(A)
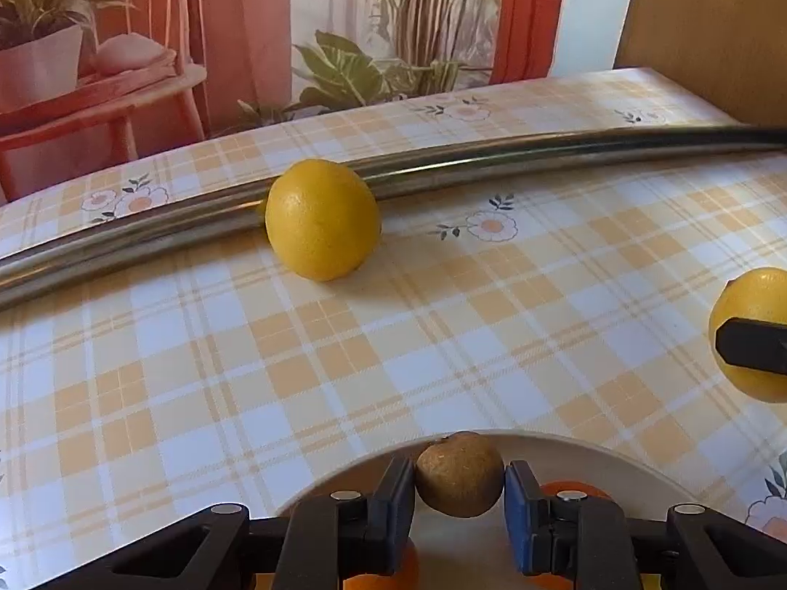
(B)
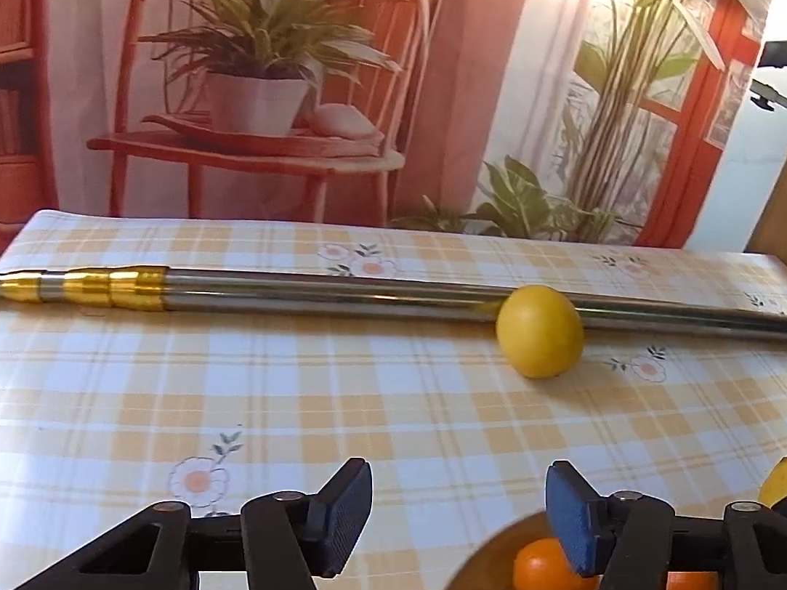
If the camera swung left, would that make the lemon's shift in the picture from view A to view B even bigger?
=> yes
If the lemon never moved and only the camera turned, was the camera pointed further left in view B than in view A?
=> yes
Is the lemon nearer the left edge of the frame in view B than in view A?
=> no
